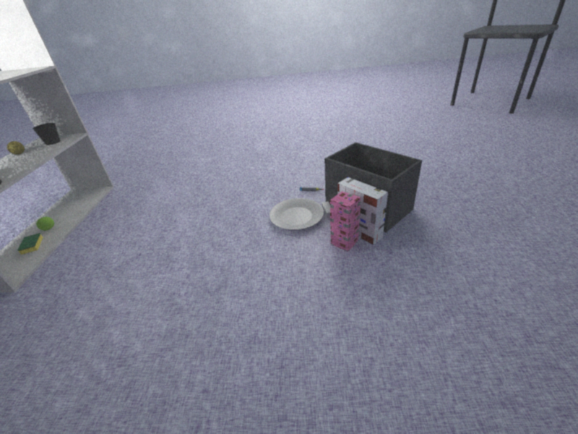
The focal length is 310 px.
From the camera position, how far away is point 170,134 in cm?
228.2

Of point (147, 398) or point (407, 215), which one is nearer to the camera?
point (147, 398)

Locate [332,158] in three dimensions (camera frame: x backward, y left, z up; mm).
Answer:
(-1227, -176, 236)

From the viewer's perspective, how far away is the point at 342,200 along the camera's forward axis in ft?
3.284

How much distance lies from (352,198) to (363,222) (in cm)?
12.3

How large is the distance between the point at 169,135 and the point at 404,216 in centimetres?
180.3

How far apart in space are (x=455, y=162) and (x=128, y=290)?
1562 millimetres

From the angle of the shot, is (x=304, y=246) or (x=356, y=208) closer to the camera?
(x=356, y=208)

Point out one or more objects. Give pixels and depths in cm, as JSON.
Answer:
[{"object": "box", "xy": [344, 220], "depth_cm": 101.1}, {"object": "plate", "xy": [296, 213], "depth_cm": 129.1}]

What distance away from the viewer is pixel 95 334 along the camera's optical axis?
2.919 ft

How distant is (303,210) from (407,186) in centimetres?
42.7

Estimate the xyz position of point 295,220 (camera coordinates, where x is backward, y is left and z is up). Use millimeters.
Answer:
(-1250, -28, -16)

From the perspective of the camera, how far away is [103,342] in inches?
34.08

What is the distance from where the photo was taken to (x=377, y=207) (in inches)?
39.53

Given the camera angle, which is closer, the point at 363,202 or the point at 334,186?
the point at 363,202

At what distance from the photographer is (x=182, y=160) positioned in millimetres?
1858

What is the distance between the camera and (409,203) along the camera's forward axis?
3.917ft

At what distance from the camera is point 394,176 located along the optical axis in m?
1.234
